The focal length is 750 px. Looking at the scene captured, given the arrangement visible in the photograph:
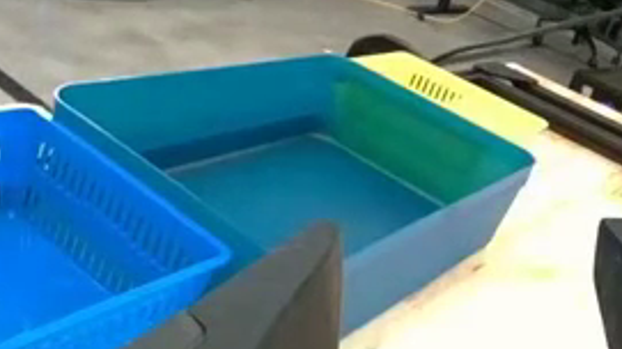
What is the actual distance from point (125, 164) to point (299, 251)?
283 mm

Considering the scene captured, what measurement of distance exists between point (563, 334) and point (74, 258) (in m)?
0.274

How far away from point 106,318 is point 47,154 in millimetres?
143

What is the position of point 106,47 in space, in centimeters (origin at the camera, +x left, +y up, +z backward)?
(74.7, 47.7, -285.3)

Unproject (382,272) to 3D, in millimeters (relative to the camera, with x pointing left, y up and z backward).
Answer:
(-36, -48, -370)

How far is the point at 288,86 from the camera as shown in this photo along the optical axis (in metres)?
0.546

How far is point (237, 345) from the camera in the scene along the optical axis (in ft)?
0.231

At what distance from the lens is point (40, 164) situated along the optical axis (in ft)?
1.266

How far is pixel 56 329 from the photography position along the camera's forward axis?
24.7 cm

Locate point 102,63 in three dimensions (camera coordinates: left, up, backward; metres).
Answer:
(0.724, 0.396, -2.711)

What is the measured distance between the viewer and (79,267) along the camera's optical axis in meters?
0.373

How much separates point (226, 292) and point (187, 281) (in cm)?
21.9

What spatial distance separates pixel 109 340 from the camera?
0.910 feet

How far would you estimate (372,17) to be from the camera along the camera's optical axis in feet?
13.822

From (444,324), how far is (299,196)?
0.140 meters

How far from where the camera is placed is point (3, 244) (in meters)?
0.376

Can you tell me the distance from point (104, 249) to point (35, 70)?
2326 millimetres

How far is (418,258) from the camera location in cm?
39.9
